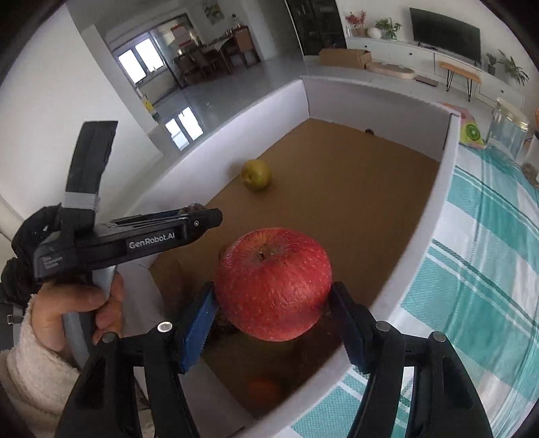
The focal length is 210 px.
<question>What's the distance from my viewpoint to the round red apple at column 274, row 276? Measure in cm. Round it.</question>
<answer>10cm.</answer>
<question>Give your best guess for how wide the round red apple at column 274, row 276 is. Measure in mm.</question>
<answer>59mm</answer>
